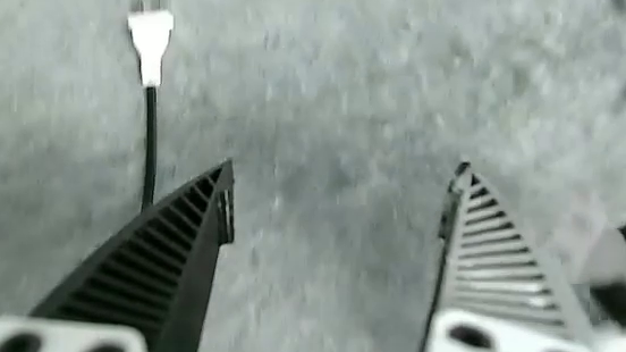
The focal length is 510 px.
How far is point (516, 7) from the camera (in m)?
0.261
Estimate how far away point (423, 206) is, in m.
0.239
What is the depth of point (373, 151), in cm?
25.0
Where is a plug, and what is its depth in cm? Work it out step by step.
Location: (151, 25)
Edges: (133, 42), (168, 42)
Apparent size = 168 - 133 = 35 px
Actual size ~ 1.9 cm
Depth = focal length * actual size / apparent size = 510 * 1.9 / 35 = 27.7 cm
